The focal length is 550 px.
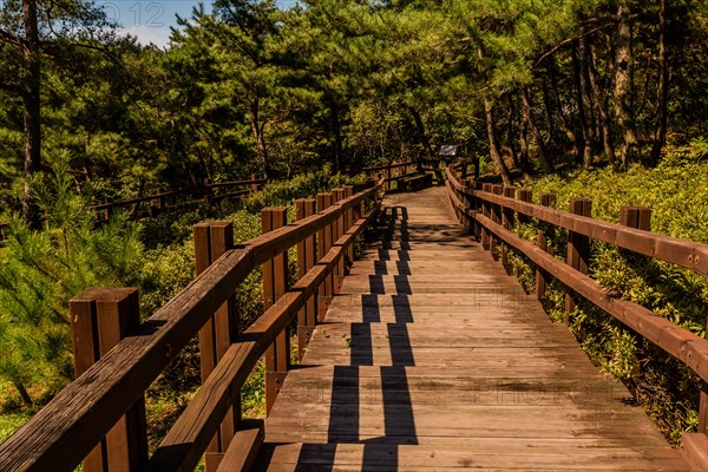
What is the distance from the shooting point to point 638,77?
3184 centimetres

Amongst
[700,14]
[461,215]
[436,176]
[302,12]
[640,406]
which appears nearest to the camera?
[640,406]

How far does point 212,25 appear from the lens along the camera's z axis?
24.3 meters

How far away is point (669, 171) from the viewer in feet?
30.4

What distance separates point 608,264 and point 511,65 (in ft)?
34.3

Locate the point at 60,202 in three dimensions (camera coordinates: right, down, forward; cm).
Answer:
(-304, -35, 573)

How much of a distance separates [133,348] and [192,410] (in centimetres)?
60

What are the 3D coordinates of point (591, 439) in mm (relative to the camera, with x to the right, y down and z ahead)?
(1403, 1201, 3256)

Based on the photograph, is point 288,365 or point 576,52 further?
point 576,52

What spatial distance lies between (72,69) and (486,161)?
107 feet

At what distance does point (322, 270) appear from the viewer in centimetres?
518

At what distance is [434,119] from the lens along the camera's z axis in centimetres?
3753

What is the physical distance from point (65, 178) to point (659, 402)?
218 inches

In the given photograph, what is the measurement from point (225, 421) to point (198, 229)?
3.32 feet

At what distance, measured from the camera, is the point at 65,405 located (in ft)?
4.29

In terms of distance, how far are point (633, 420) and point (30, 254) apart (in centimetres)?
574

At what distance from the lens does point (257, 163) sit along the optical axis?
1417 inches

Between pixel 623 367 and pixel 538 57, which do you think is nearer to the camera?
pixel 623 367

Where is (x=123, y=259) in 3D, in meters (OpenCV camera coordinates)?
(-2.50, 0.25, 5.98)

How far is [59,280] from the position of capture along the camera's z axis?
6066 millimetres

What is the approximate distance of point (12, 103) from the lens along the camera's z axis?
18.5 m

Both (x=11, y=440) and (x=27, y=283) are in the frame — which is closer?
(x=11, y=440)

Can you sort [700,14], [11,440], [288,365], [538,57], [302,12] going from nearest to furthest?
[11,440]
[288,365]
[538,57]
[700,14]
[302,12]
